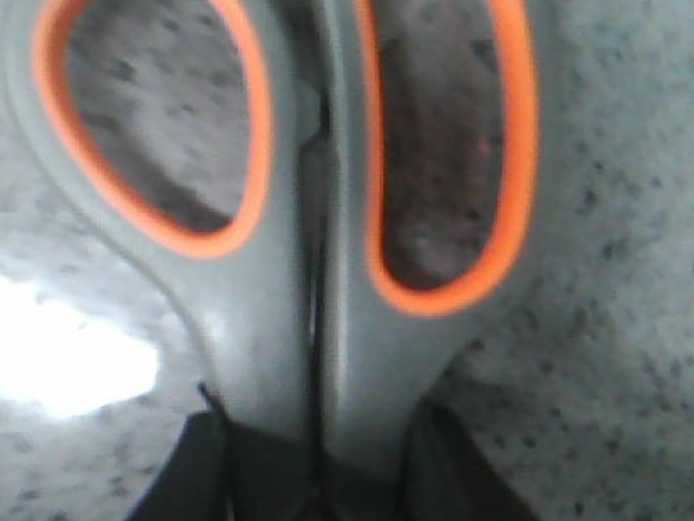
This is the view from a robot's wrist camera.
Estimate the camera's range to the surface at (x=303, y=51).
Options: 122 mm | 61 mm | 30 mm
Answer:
122 mm
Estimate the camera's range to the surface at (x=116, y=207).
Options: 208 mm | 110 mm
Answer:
110 mm
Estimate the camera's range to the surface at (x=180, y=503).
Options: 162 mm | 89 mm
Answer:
89 mm
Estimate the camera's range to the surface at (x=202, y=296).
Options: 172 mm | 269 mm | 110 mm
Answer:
110 mm
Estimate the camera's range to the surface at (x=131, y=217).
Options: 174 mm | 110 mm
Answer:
110 mm
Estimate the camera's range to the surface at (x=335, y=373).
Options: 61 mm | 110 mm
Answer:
110 mm
